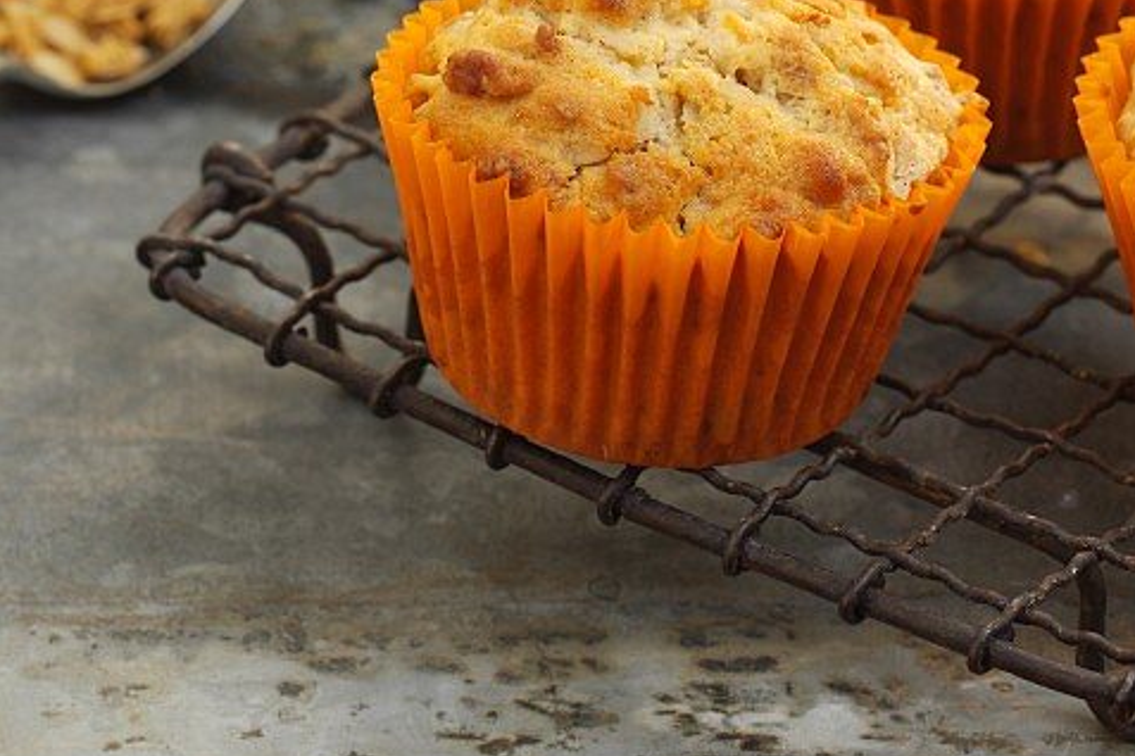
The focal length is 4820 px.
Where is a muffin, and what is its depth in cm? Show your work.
Position in the image: (669, 191)
Edge pixels: (391, 155), (941, 224)
Size in the image = sqrt((941 - 391)^2 + (224 - 155)^2) = 554 px
Real size: about 6.7 cm
Distance = focal length * real size / size in the image = 4820 * 6.7 / 554 = 58.3 cm
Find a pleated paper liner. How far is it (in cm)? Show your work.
Position in the image: (653, 293)
Edge pixels: (412, 262), (893, 331)
Size in the image = sqrt((893 - 412)^2 + (331 - 262)^2) = 486 px
Real size: about 5.8 cm
Distance = focal length * real size / size in the image = 4820 * 5.8 / 486 = 57.5 cm
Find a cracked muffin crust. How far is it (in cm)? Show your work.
Position in the image: (681, 86)
Edge pixels: (424, 51), (955, 124)
Size in the image = sqrt((955 - 424)^2 + (124 - 51)^2) = 536 px
Real size: about 6.5 cm
Distance = focal length * real size / size in the image = 4820 * 6.5 / 536 = 58.5 cm
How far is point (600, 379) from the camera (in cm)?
58.0
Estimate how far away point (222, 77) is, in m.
0.69
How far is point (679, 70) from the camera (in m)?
0.58
